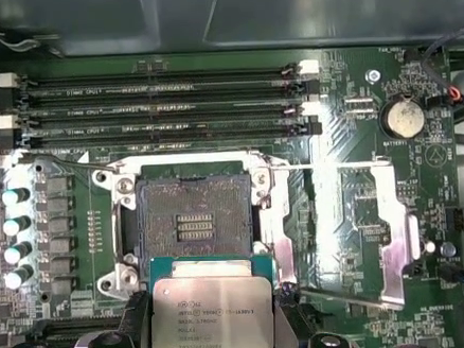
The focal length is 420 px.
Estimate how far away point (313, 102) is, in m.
0.21
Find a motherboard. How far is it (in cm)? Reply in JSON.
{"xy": [358, 106], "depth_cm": 22.5}
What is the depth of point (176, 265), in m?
0.15
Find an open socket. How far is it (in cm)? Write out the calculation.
Location: (194, 221)
Opposite edges: (122, 229), (250, 202)
Size in pixels = √((250 − 122)² + (229 − 202)²) = 131 px
Physical size ≈ 6.8 cm
Depth = focal length × physical size / size in pixels = 420 × 6.8 / 131 = 21.8 cm
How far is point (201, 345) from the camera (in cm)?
14.8
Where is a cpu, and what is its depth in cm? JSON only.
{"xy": [212, 320], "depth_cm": 14.8}
